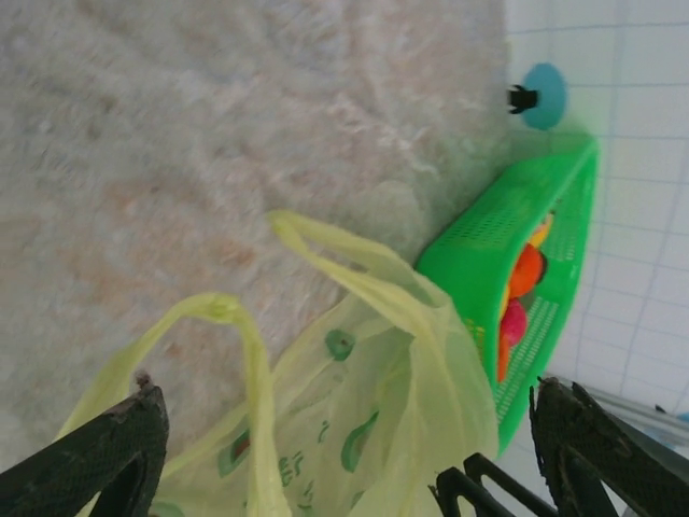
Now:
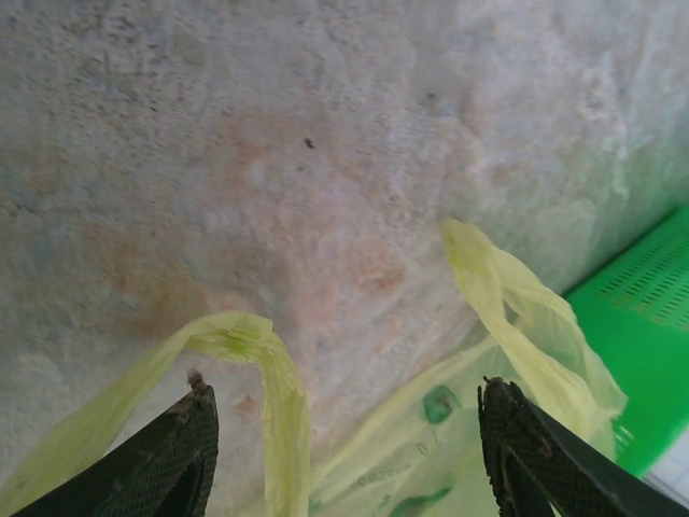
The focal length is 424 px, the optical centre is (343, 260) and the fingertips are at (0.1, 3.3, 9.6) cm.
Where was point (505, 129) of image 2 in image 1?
[283, 153]
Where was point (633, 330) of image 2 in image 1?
[465, 257]
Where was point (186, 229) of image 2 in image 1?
[104, 243]
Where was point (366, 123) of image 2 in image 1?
[184, 173]
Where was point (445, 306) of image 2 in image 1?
[302, 271]
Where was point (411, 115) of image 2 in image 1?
[211, 162]
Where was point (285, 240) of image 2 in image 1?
[161, 241]
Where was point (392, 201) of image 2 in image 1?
[221, 210]
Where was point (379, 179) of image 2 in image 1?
[206, 199]
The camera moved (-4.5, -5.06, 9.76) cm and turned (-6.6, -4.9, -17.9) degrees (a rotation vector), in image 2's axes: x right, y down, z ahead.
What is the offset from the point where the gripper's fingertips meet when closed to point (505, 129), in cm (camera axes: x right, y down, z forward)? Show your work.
In image 1: (283, 153)
Lens distortion: small
Corrected for the turn = (283, 153) rotated by (6.6, 4.9, 17.9) degrees = (362, 92)
Disparity in x = 362 - 505 = -143 px
Pixels from centre = 362 - 343 = 19 px
Depth = (focal length · move right - pixels from centre · move ahead) / disparity = (424 · (-4.5) - 19 · 9.76) / (-143) = (-1908 - 185.44) / (-143) = -2093.44 / (-143) = 14.6 cm
Right of the camera = (x - centre x) · depth / focal length = (505 - 343) · 14.6 / 424 = 5.6 cm
Down from the camera = (y - centre y) · depth / focal length = (129 - 260) · 14.6 / 424 = -4.5 cm
From the fingertips = (right, down, depth) - fingertips = (5.6, -4.5, 14.6) - (0.1, 3.3, 9.6) = (5.5, -7.8, 5.0) cm
Would the fingertips close on that exact spot? no
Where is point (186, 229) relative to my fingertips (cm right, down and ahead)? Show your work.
In image 1: (104, 243)
Lens distortion: small
Corrected for the turn = (104, 243) rotated by (6.6, 4.9, 17.9) degrees = (168, 130)
Disparity in y = 130 - 229 = -99 px
Pixels from centre = 130 - 260 = -130 px
Depth = (focal length · move down - pixels from centre · move ahead) / disparity = (424 · (-5.06) - (-130) · 9.76) / (-99) = (-2145.44 - (-1268.8)) / (-99) = -876.64 / (-99) = 8.9 cm
Right of the camera = (x - centre x) · depth / focal length = (186 - 343) · 8.9 / 424 = -3.3 cm
Down from the camera = (y - centre y) · depth / focal length = (229 - 260) · 8.9 / 424 = -0.7 cm
From the fingertips = (right, down, depth) - fingertips = (-3.3, -0.7, 8.9) - (0.1, 3.3, 9.6) = (-3.4, -4.0, -0.7) cm
Would the fingertips close on that exact spot? no
